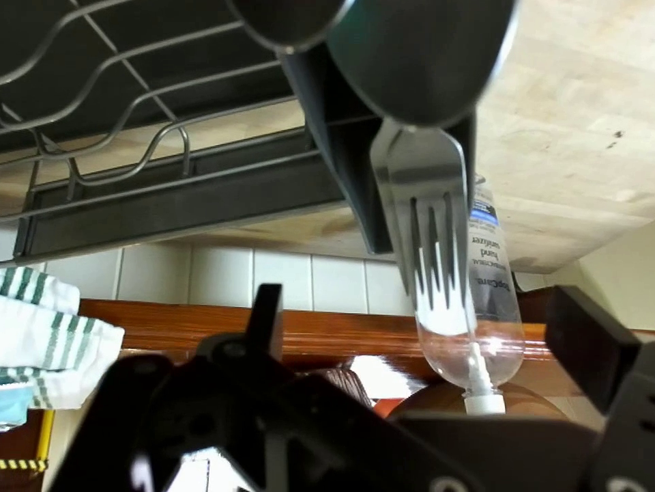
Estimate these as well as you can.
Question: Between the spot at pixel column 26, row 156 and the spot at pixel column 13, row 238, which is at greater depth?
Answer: The spot at pixel column 13, row 238

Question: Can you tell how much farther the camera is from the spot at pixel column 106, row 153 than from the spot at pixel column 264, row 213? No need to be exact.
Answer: 6 cm

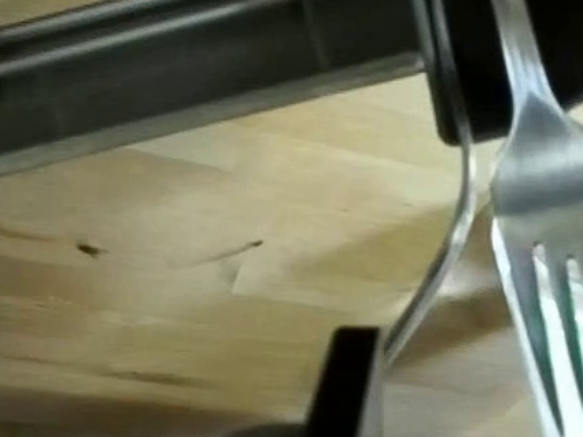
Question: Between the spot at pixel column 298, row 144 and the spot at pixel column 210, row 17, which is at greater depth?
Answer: The spot at pixel column 298, row 144

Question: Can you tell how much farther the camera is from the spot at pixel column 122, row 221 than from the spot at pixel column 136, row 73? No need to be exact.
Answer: 16 cm

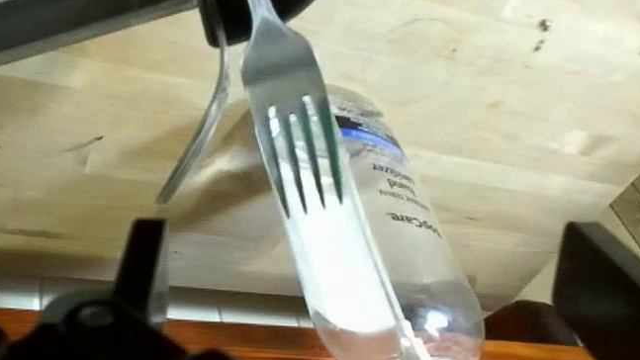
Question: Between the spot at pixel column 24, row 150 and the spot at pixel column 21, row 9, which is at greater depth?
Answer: The spot at pixel column 24, row 150

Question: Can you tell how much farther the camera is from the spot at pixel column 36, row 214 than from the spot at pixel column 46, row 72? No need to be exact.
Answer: 8 cm

